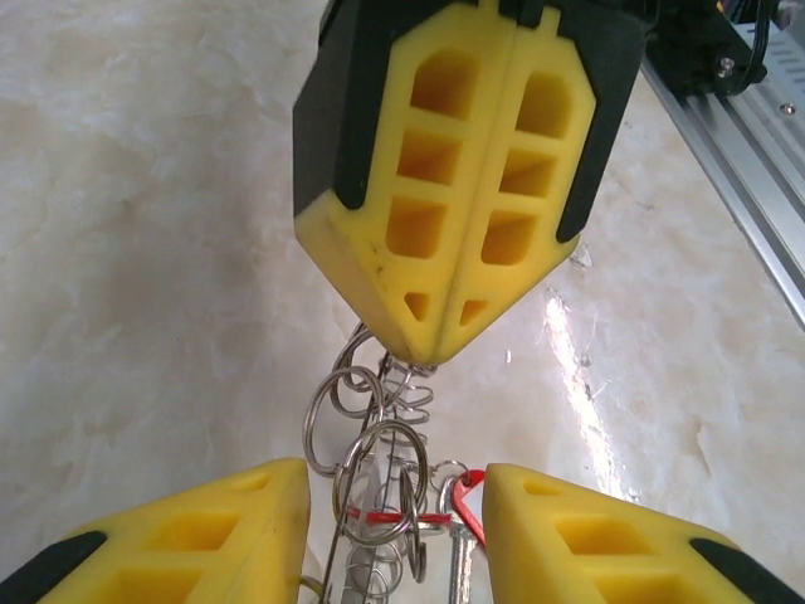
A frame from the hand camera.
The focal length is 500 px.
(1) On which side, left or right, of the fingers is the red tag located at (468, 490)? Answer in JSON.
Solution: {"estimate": "right"}
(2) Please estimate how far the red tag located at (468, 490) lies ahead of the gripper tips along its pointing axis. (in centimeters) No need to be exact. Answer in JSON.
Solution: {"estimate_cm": 9}
